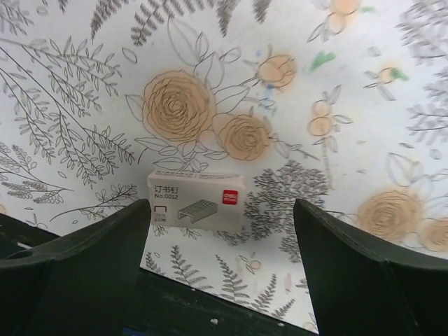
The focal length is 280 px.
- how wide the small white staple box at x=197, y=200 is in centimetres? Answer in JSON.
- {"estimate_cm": 3.2}
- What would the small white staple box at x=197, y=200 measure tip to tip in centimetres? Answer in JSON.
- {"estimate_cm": 5.3}
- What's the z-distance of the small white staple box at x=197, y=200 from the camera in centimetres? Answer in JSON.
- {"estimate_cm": 15.5}
